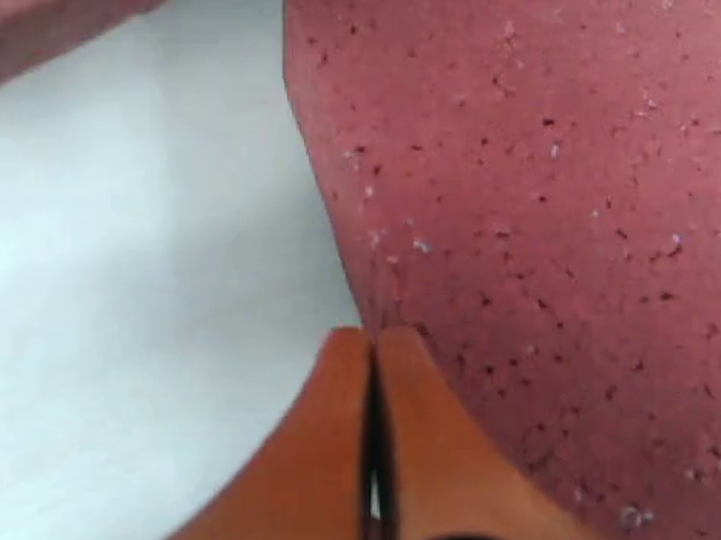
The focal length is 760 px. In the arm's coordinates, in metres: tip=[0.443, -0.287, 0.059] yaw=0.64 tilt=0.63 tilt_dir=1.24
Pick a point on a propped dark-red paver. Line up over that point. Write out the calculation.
Propped dark-red paver: pixel (578, 116)
Spot straight below the gripper: (227, 319)
Error right in the image ~ 0.034 m
Error up in the image ~ 0.044 m
Image right, in the arm's axes = (cos(yaw), sin(yaw)) = (cos(0.64), sin(0.64)) = (0.802, 0.597)
Image up, in the arm's axes = (-sin(yaw), cos(yaw)) = (-0.597, 0.802)
Move = error right * image right + error up * image up = 0.034 * (0.802, 0.597) + 0.044 * (-0.597, 0.802) = (0.001, 0.056) m
New position = tip + move = (0.443, -0.287) + (0.001, 0.056) = (0.444, -0.231) m
Distance to move = sqrt(0.001**2 + 0.056**2) = 0.056 m
Lined up before moving (within 0.02 m)? 0.056 >= 0.02, so no
